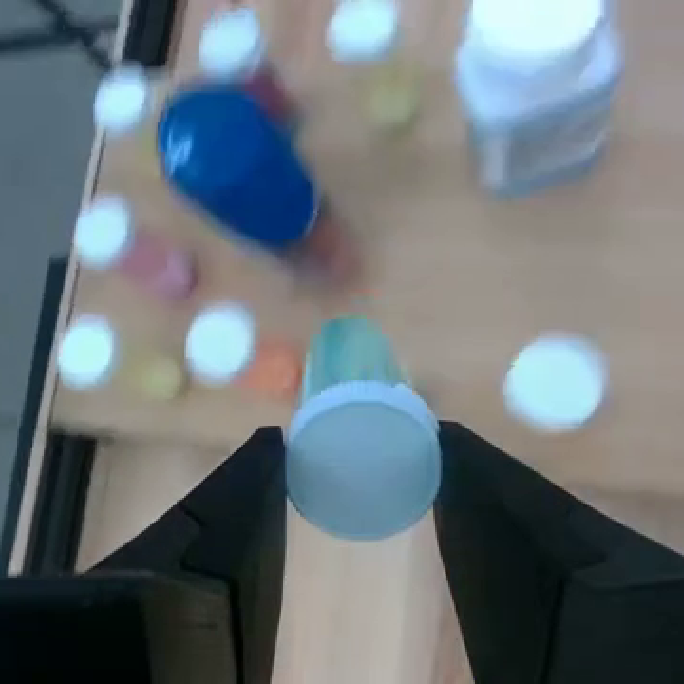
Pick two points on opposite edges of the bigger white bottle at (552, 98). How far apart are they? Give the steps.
Physical span ≈ 5.0 cm
Opposite edges: (462, 98), (612, 98)
Span in the image = 612 - 462 = 150 px
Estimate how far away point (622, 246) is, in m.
0.239
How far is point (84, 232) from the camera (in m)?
0.250
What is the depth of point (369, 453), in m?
0.098
